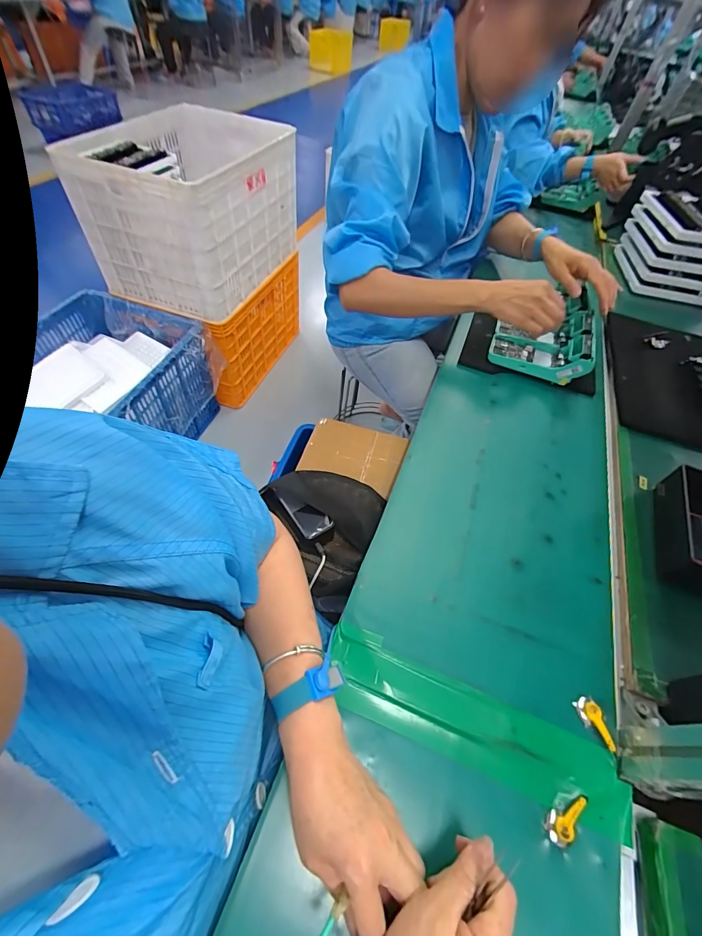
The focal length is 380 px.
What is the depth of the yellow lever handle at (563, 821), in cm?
34.8
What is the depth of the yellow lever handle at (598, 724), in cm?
38.7
